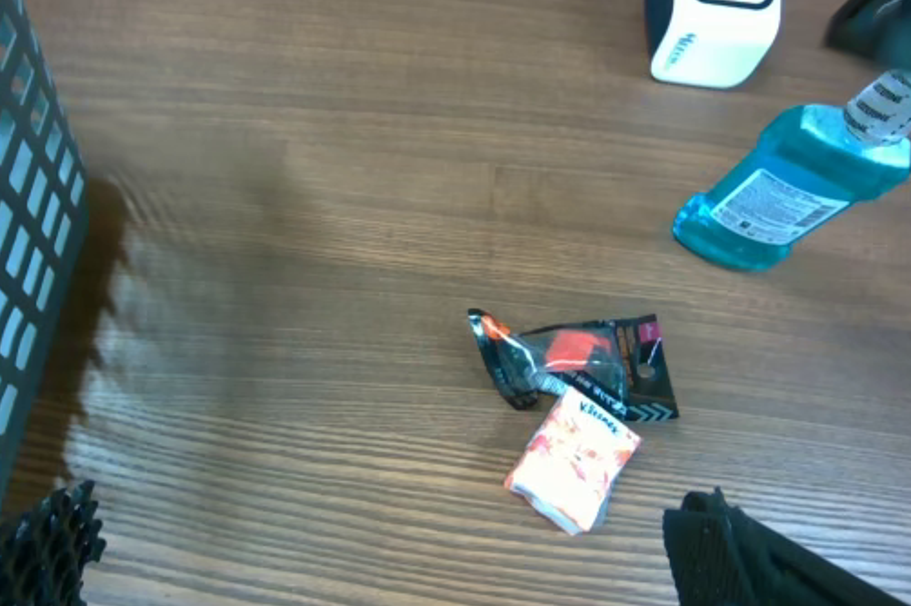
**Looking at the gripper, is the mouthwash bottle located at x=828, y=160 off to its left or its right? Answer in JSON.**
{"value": "right"}

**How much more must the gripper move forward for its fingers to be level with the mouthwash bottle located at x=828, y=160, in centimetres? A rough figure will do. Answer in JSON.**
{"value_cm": 27}

